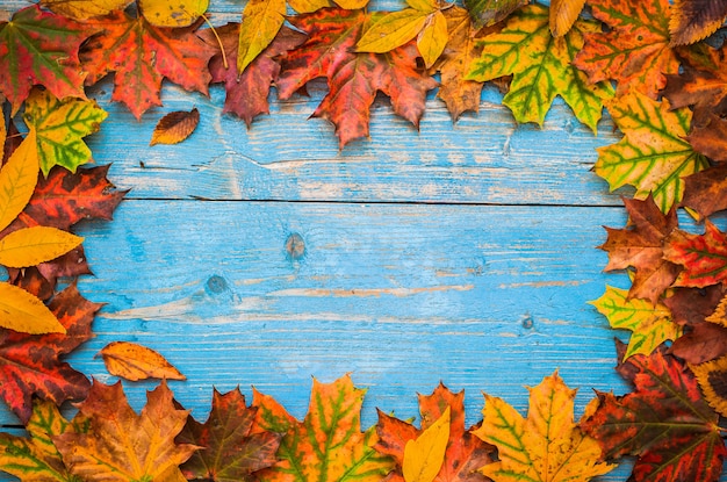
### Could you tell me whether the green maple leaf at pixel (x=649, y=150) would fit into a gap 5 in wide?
yes

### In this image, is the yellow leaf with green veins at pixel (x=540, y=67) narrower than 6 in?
yes

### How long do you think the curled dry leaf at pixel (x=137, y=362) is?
2.7 in

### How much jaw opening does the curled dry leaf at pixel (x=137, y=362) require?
1.1 in

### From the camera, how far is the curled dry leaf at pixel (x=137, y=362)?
32.2 in

